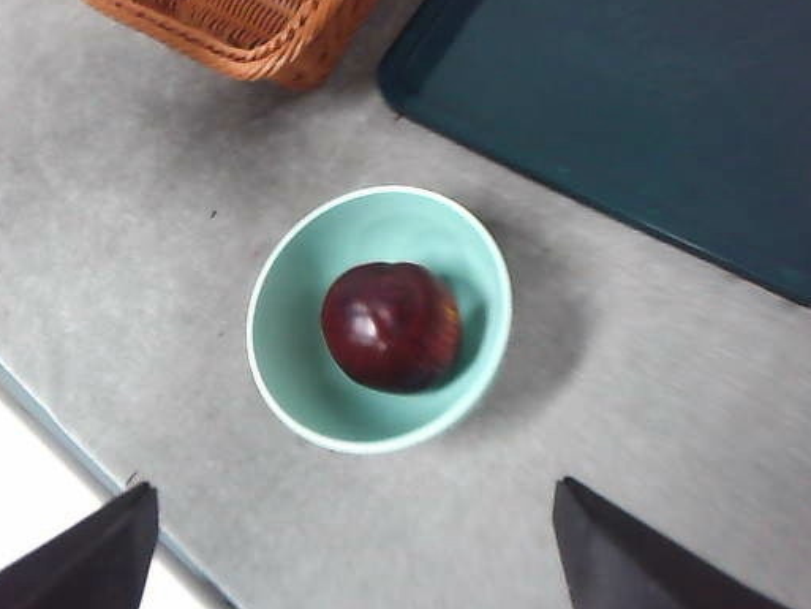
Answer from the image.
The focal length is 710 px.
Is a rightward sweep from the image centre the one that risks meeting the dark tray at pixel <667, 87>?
Yes.
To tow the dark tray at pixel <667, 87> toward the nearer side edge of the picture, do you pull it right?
Yes.
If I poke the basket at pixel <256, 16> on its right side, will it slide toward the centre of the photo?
No.
